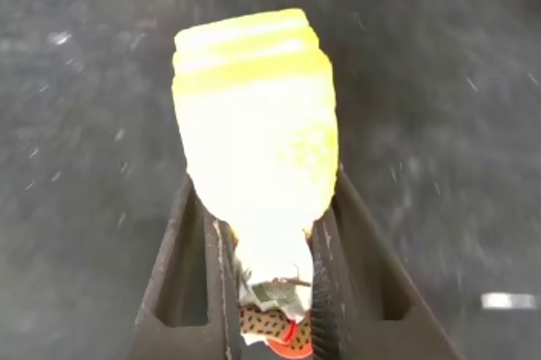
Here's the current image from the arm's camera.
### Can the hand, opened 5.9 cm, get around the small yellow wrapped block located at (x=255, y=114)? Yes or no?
Yes

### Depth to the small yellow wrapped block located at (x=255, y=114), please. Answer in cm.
~8.2 cm

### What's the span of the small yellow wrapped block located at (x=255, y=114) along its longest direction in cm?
~4.9 cm

